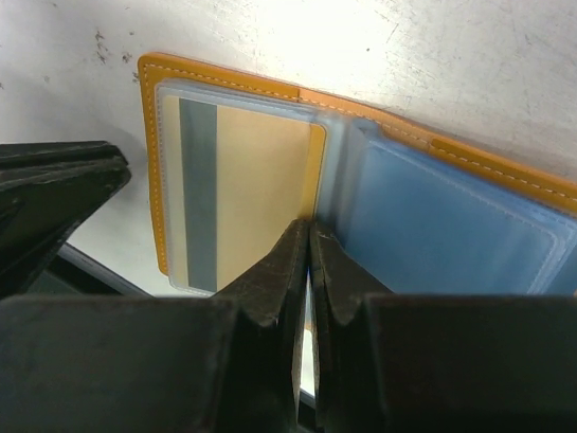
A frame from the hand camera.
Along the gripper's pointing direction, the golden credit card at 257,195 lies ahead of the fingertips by 0.3 in.
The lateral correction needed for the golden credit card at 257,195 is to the left.
